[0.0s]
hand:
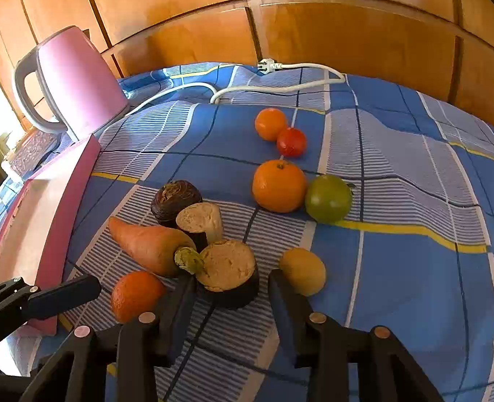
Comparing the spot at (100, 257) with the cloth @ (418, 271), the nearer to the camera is the cloth @ (418, 271).
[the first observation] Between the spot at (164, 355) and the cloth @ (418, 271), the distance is 15.2 cm.
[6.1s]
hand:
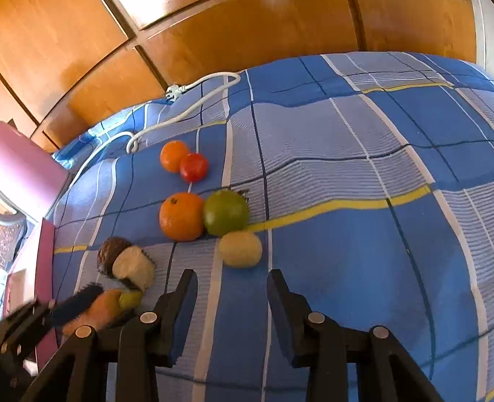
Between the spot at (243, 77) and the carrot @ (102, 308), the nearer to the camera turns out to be the carrot @ (102, 308).
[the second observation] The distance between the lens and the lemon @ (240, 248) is 13.4 cm.
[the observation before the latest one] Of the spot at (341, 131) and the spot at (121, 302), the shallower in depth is the spot at (121, 302).
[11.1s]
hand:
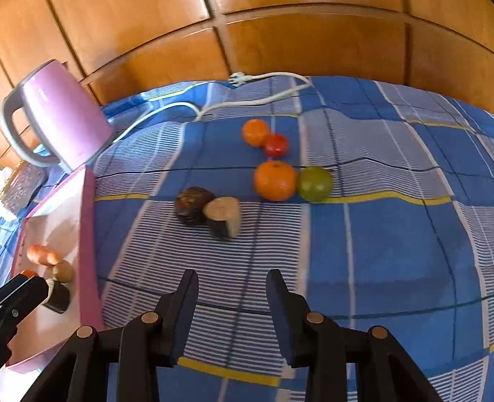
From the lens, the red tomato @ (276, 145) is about 24.2 cm away.
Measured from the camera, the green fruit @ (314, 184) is 18.7 cm away.
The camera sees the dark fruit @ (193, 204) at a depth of 19.7 cm.
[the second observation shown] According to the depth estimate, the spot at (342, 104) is 21.6 cm from the camera.
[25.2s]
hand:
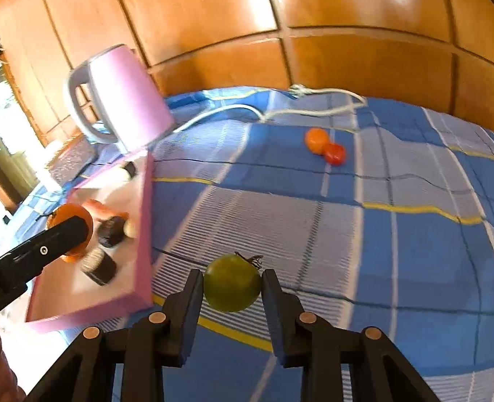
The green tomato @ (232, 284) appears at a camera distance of 10.8 cm.
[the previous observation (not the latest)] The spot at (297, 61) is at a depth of 37.7 cm.
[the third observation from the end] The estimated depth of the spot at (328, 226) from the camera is 13.9 cm.
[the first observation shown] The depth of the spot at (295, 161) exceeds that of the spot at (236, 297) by 9.1 cm.
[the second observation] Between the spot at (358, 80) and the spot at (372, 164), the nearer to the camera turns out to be the spot at (372, 164).
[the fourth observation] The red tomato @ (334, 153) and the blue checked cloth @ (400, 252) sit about 14.2 cm from each other.
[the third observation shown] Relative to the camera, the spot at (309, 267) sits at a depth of 15.8 cm.
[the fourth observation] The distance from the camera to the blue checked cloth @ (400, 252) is 15.8 cm.
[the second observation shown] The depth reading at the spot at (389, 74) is 22.6 cm.
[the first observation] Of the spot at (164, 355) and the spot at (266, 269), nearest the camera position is the spot at (164, 355).
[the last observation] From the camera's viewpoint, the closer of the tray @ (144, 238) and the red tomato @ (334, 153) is the tray.
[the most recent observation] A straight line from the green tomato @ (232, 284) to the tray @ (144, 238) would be 13.6 cm long.
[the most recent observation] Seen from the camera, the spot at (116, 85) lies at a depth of 32.9 cm.
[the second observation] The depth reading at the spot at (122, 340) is 5.5 cm.
